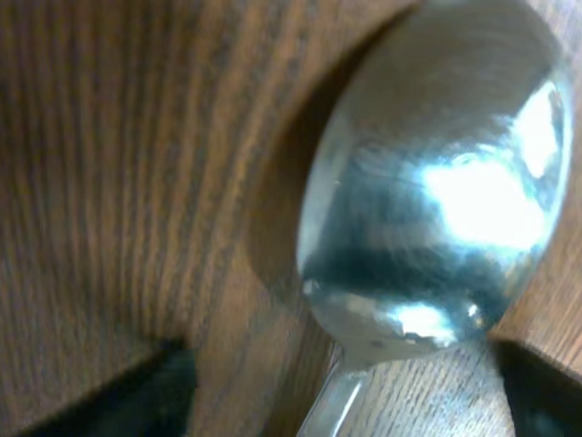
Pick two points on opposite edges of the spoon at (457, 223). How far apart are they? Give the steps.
True size ≈ 4.2 cm
Edge pixels: (305, 202), (550, 237)
Apparent size = √((550 − 305)² + (237 − 202)²) = 247 px
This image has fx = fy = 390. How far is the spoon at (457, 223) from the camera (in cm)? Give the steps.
Distance = focal length × true size ÷ apparent size = 390 × 4.2 ÷ 247 = 6.6 cm
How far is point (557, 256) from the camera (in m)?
0.083
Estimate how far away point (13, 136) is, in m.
0.073
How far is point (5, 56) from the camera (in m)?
0.066
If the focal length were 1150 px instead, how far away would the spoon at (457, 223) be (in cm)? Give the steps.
Distance = focal length × true size ÷ apparent size = 1150 × 4.2 ÷ 247 = 19.6 cm
